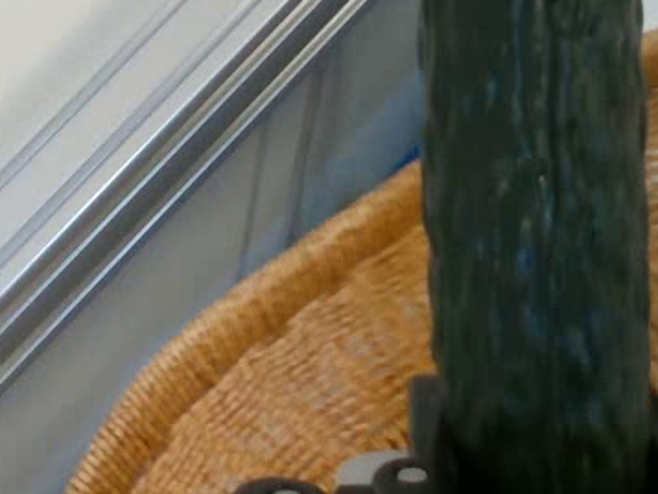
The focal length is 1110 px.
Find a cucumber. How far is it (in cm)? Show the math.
Location: (537, 218)
Edges: (423, 208), (646, 202)
Size in the image = √((646 - 423)² + (208 - 202)²) = 223 px
Physical size ≈ 2.8 cm
Distance from the camera = focal length × physical size / size in the image = 1110 × 2.8 / 223 = 13.9 cm
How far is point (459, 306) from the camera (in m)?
0.14
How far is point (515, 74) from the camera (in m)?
0.13
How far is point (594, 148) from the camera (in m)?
0.13
